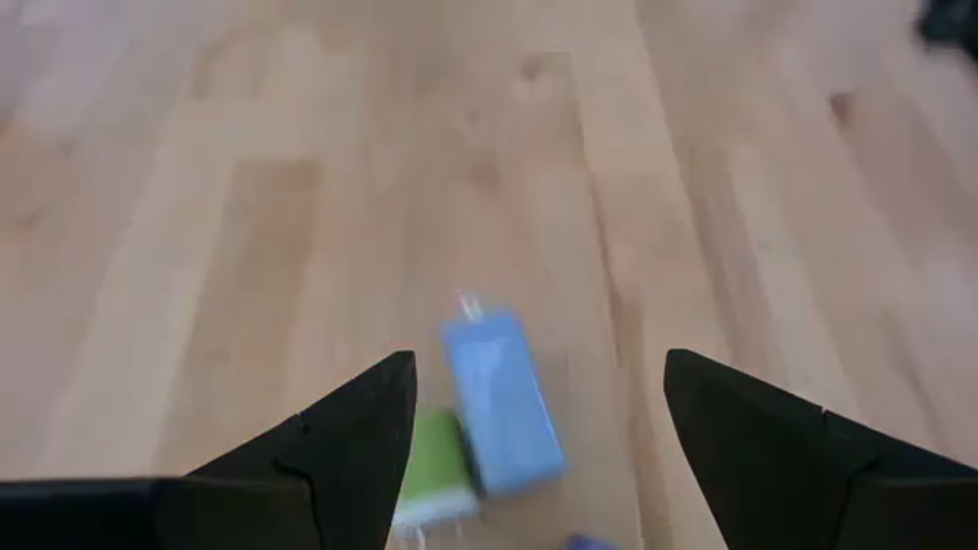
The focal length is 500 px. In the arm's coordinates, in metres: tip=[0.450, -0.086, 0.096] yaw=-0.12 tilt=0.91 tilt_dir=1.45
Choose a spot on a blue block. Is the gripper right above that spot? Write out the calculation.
Blue block: pixel (517, 451)
Going straight down, the gripper lands at: (525, 430)
Error right in the image ≈ -0.002 m
Error up in the image ≈ -0.006 m
Image right, in the arm's axes = (cos(yaw), sin(yaw)) = (cos(-0.12), sin(-0.12)) = (0.993, -0.120)
Image up, in the arm's axes = (-sin(yaw), cos(yaw)) = (0.120, 0.993)
Move = error right × image right + error up × image up = -0.002 × (0.993, -0.120) + (-0.006) × (0.120, 0.993) = (-0.003, -0.006) m
Goal = tip + move = (0.450, -0.086) + (-0.003, -0.006) = (0.447, -0.092) m
Length of the move = √((-0.003)² + (-0.006)²) = 0.007 m
Lined up (within 0.02 m)? 0.007 < 0.02, so yes
